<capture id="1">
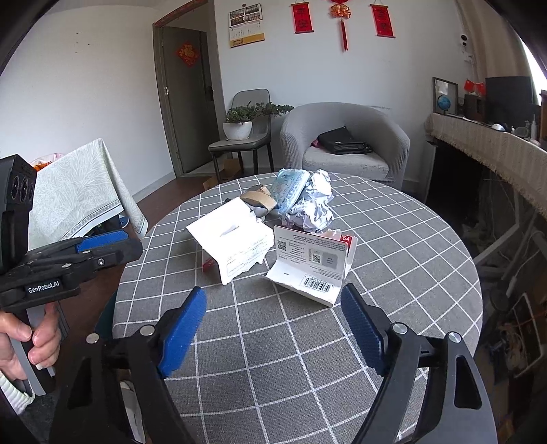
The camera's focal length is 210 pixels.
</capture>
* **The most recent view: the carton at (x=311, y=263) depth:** 19.8 centimeters
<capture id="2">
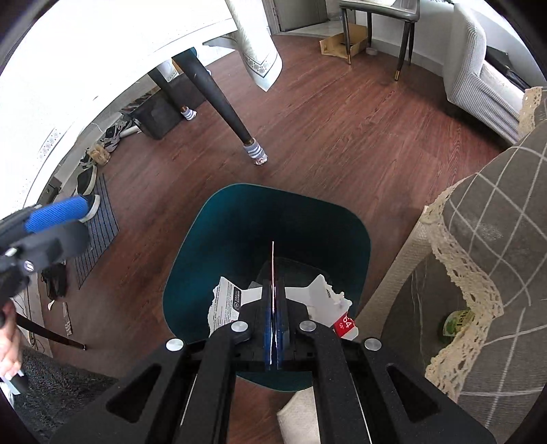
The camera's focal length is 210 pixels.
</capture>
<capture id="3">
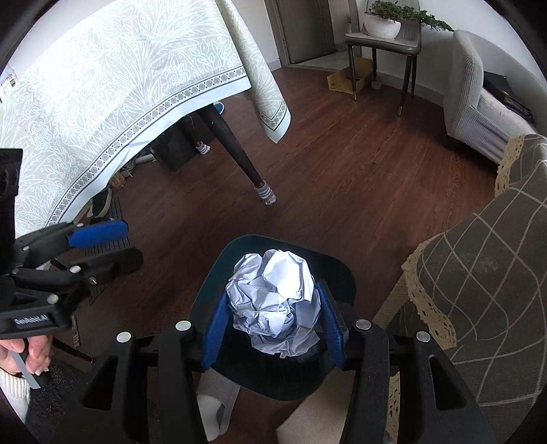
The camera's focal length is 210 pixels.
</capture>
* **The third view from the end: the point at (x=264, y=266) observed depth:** 22.6 centimeters
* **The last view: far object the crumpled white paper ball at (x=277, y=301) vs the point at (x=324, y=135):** The point at (x=324, y=135)
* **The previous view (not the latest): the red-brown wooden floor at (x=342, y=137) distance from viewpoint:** 64.5 centimeters
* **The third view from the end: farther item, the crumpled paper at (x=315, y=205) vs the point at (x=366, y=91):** The point at (x=366, y=91)
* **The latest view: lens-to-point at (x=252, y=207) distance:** 75.2 centimeters
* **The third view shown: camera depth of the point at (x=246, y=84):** 31.5 centimeters
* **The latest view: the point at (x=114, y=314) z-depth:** 64.3 centimeters
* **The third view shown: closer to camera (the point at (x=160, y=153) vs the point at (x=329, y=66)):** The point at (x=160, y=153)
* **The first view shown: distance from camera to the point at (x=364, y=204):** 32.1 centimeters
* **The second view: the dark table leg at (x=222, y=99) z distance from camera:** 43.0 centimeters
